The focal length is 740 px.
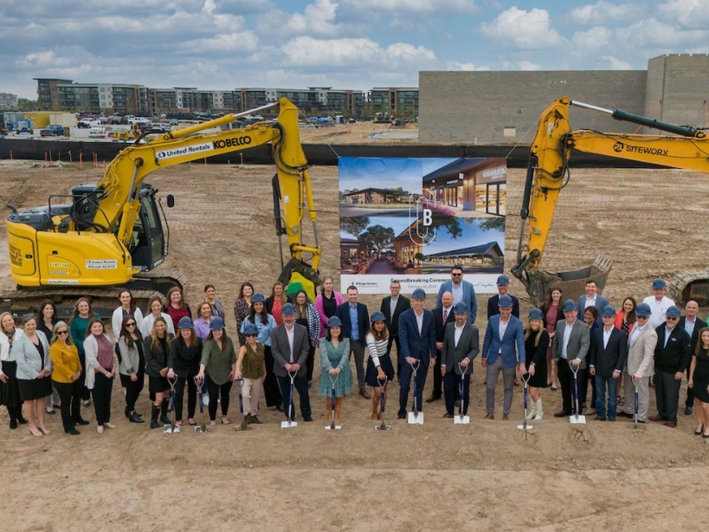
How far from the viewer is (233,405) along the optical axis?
392 inches

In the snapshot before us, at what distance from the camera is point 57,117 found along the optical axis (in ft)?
257

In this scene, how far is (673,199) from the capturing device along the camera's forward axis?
27053 millimetres

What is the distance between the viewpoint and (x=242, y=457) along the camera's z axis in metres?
8.21

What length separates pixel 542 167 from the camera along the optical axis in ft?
42.4

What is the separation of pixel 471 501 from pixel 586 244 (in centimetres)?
1458

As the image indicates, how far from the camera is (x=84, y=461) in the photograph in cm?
839

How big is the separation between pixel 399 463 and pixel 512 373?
189 centimetres

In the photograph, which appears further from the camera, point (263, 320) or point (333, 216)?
point (333, 216)

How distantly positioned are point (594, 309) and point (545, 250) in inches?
446

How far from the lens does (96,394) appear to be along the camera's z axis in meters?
8.96

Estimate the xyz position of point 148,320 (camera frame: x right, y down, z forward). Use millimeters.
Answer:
(-2550, 670, 9192)

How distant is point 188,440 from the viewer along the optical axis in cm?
850

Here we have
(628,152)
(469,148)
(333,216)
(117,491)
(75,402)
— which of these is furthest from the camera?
(469,148)

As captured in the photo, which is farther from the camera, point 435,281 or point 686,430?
point 435,281

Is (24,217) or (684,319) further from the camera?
(24,217)

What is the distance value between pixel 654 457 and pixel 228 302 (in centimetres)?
957

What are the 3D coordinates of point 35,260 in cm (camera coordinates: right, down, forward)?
(-567, -10, 1328)

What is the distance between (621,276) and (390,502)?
11.6 metres

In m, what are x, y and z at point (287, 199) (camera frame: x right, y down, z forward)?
(-1.17, -1.17, 12.98)

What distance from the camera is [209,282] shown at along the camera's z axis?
55.8 ft

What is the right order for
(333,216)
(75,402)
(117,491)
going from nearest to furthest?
(117,491)
(75,402)
(333,216)

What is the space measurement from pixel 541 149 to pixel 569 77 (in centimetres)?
3730
